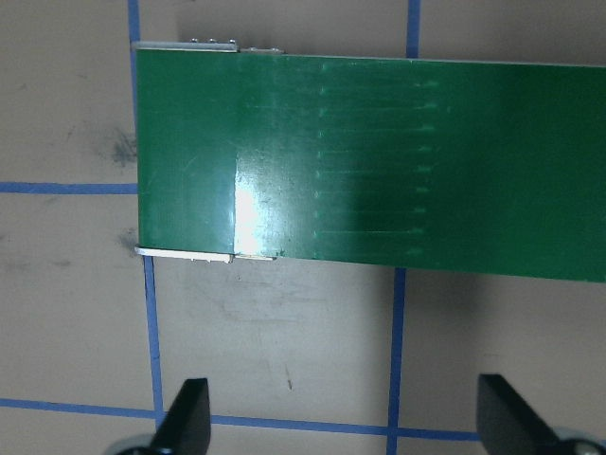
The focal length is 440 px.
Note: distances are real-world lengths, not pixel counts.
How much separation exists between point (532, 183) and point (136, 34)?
35.0 cm

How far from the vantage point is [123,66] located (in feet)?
1.294

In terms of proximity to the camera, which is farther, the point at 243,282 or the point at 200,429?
the point at 243,282

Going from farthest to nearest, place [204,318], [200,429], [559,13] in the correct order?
[204,318], [559,13], [200,429]

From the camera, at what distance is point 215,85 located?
32.1 centimetres

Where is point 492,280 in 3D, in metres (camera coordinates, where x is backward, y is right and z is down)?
(-0.394, 0.167, 0.048)

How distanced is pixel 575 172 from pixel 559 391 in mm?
218

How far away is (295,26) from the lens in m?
0.372

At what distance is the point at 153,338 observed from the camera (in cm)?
44.0

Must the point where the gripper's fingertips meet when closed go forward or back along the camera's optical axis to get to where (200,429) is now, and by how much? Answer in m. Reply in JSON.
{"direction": "back", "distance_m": 0.027}

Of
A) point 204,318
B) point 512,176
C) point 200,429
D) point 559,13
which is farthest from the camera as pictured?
point 204,318

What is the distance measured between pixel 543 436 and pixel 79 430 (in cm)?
50.1

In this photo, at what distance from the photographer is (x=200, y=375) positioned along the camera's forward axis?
1.452 feet

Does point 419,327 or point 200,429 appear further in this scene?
point 419,327

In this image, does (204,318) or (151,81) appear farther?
(204,318)

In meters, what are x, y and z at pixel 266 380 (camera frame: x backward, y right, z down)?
(-0.435, -0.040, 0.153)

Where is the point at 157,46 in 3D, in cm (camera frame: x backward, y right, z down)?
(-31.9, -10.9, -13.1)

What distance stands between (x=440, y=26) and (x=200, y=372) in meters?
0.389

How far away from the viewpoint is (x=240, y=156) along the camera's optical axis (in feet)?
1.078

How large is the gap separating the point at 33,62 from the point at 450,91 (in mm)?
370

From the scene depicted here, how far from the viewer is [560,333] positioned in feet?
1.298

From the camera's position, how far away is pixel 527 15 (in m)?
0.352

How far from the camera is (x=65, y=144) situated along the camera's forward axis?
41.3 centimetres

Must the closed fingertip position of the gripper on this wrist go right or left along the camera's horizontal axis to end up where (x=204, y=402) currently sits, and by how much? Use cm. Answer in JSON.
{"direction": "left", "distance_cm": 4.5}

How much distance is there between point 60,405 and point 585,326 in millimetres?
530

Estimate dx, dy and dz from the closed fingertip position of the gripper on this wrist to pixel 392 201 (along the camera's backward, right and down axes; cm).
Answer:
(-16.2, 5.1, -7.7)

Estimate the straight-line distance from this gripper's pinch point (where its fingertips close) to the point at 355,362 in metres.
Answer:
0.274
